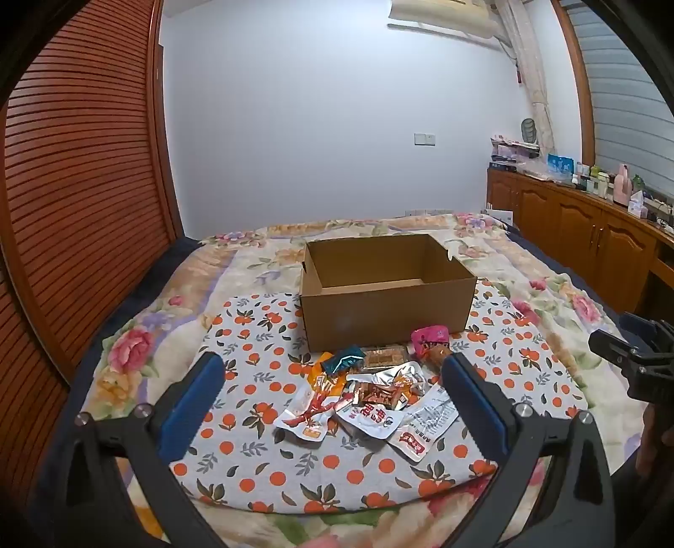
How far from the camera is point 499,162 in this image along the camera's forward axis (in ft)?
5.314

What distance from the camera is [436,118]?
1594 millimetres

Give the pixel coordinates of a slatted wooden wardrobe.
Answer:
[84,189]

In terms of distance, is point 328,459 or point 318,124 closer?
point 328,459

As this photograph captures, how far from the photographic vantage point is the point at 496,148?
1.628 m

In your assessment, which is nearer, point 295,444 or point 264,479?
point 264,479

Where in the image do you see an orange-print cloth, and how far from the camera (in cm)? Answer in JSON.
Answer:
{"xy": [252, 379], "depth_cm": 40.4}

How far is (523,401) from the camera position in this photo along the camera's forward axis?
298 millimetres

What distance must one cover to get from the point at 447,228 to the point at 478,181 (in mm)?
1184

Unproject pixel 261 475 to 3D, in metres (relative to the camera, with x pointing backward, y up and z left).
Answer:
(-0.250, -0.248, 0.092)

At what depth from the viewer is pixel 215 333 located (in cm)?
50.9

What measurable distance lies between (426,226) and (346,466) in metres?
1.044

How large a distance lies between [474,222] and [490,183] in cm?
107.2

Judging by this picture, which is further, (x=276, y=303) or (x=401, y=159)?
(x=401, y=159)

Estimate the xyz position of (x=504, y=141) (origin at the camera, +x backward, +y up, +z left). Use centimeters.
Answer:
(-147.2, 107.9, -132.3)

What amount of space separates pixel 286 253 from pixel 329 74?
1451mm

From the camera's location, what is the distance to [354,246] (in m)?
0.613

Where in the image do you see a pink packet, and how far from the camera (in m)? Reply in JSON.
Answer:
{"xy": [429, 339], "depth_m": 0.422}

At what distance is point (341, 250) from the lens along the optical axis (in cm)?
61.6

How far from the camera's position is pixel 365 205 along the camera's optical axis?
1.912 meters
